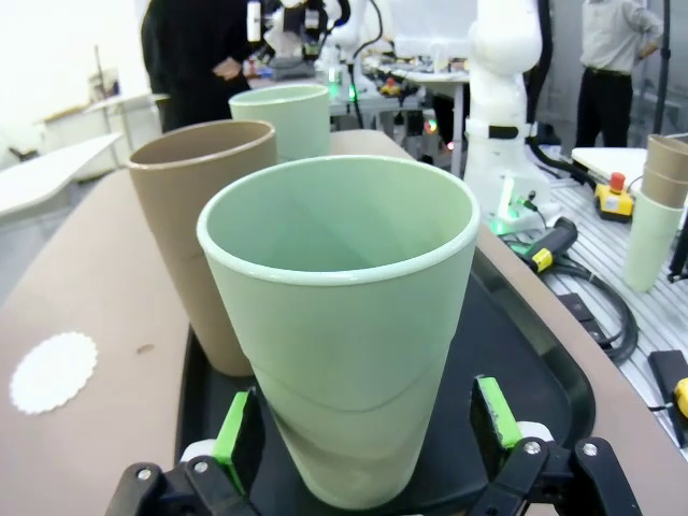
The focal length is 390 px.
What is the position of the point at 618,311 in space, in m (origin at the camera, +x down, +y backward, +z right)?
(0.070, -0.484, 0.417)

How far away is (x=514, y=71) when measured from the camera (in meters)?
0.555

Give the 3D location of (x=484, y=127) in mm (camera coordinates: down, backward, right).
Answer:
(-247, -647, 258)

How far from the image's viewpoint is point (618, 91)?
5.228 feet

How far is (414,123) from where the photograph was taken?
2178mm

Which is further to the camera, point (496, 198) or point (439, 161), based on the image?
point (439, 161)

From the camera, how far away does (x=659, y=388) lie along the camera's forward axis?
1.175ft

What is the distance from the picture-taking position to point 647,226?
0.463m

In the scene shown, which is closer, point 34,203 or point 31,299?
point 31,299

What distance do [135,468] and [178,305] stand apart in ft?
0.893

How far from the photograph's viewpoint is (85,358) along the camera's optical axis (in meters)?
0.281

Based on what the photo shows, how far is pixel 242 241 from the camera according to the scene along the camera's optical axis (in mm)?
140

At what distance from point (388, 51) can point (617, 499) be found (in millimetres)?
2673

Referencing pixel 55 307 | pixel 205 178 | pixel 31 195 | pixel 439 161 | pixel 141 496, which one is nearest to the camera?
pixel 141 496

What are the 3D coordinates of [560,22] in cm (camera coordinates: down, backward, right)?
(-229.2, -278.4, 207.3)

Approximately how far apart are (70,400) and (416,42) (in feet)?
7.390

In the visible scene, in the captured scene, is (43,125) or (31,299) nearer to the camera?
(31,299)

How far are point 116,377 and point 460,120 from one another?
87.88 inches

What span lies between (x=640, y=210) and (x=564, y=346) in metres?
0.384

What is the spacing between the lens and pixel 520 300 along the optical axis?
0.951ft

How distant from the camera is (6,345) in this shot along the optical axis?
0.961 feet

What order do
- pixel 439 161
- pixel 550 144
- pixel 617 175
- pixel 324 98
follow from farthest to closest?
pixel 439 161 > pixel 550 144 > pixel 617 175 > pixel 324 98

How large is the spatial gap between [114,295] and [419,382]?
35.3 centimetres
